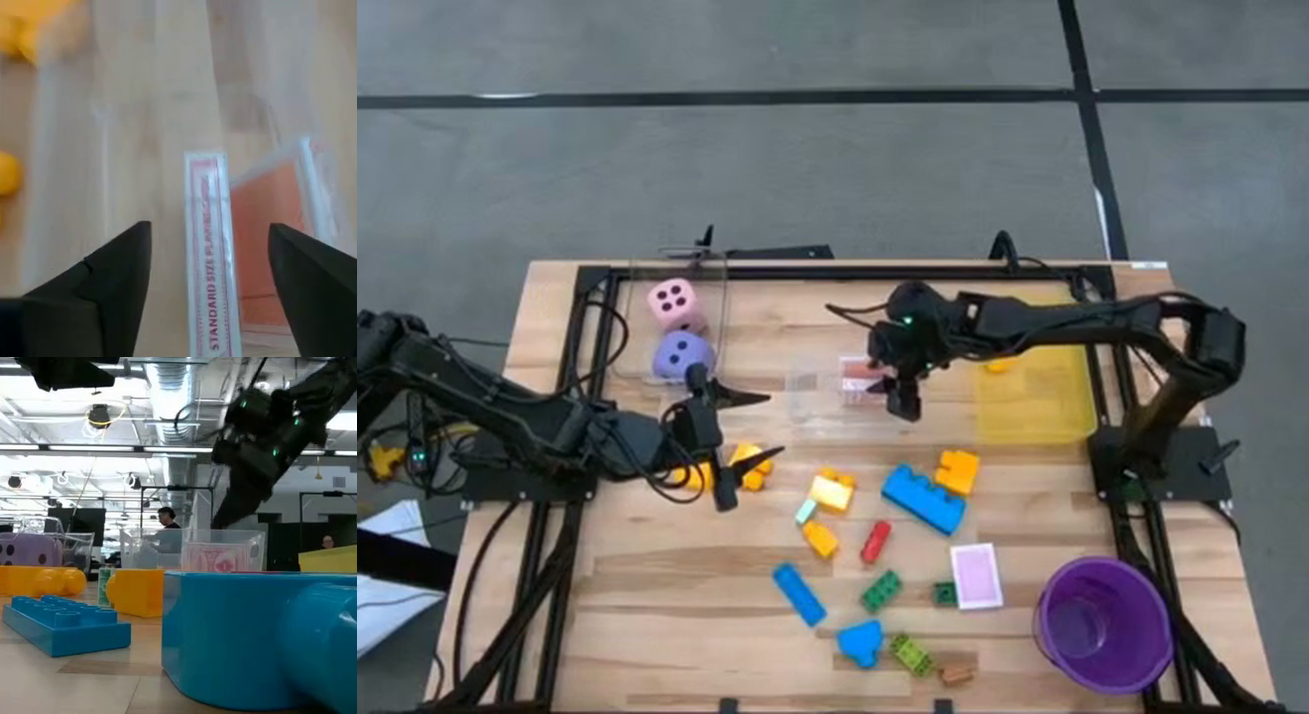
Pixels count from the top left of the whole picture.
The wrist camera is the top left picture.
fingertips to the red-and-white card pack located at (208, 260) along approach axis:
1.4 centimetres.
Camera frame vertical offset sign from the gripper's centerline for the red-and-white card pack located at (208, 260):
Down.
